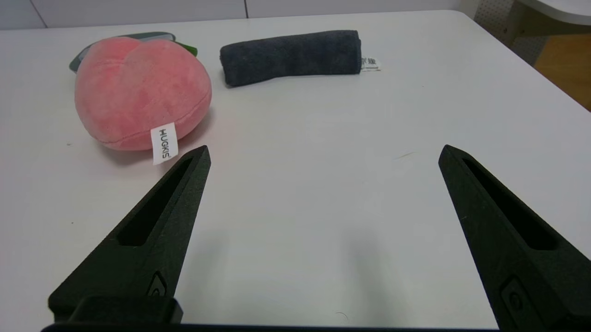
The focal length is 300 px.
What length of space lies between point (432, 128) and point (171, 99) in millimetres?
249

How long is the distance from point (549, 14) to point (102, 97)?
60.2 centimetres

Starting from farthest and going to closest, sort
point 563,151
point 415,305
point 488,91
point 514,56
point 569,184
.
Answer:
point 514,56 → point 488,91 → point 563,151 → point 569,184 → point 415,305

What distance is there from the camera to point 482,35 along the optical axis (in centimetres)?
46.5

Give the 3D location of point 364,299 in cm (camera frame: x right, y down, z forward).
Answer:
(4.0, 8.0, 18.0)

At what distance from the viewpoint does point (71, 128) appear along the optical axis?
0.328m

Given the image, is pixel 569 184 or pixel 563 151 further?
pixel 563 151

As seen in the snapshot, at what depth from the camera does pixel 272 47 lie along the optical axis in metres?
0.369

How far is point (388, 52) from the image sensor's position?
0.436 meters

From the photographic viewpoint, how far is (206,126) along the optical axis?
321mm

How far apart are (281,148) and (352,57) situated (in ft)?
0.551

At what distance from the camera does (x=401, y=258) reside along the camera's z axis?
199mm

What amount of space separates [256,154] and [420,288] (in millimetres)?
175

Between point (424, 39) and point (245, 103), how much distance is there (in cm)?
30.8

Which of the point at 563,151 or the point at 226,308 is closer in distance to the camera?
the point at 226,308

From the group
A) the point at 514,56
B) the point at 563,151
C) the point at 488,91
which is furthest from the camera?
the point at 514,56

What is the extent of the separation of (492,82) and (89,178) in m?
0.448

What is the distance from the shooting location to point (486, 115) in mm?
312

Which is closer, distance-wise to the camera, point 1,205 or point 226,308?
point 226,308

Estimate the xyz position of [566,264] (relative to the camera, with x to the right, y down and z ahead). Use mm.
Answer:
(61, 22, 68)

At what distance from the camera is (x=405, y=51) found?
43.4 cm

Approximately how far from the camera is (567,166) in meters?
0.253

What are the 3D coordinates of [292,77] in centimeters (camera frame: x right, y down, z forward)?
(-0.7, -11.8, 39.2)
